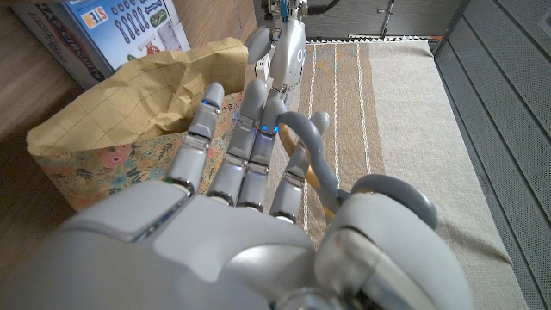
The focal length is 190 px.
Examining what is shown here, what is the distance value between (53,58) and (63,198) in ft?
0.483

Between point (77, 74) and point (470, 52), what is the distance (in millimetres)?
2300

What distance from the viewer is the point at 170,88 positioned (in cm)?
26.7

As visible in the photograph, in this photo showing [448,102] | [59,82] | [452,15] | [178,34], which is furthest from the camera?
[452,15]

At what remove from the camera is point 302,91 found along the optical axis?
2.902 ft

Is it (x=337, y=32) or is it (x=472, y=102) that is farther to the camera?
(x=337, y=32)

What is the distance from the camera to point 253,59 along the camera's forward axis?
1.128ft

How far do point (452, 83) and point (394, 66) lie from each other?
1292 millimetres

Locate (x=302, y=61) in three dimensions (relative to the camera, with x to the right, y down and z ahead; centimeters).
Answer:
(4.6, -18.2, 37.8)

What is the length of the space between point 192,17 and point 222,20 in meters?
0.173

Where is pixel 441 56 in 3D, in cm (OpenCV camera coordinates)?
(156.8, -93.9, 185.5)

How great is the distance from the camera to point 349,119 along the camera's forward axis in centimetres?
77.8

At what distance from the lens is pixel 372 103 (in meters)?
0.801

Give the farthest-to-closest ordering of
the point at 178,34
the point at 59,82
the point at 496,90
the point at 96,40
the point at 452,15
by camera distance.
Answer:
the point at 452,15
the point at 496,90
the point at 178,34
the point at 59,82
the point at 96,40

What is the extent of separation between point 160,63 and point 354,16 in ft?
6.616

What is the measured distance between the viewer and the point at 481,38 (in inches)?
56.38

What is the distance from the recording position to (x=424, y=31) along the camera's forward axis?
1.740 metres

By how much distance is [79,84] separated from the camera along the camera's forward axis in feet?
0.782

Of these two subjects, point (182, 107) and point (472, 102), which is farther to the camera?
point (472, 102)

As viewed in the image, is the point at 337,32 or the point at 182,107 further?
the point at 337,32

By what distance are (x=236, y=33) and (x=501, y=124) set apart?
1.698 metres

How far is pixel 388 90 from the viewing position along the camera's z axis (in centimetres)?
82.0

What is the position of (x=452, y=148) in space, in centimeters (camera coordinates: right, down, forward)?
(60.1, -4.1, 66.5)
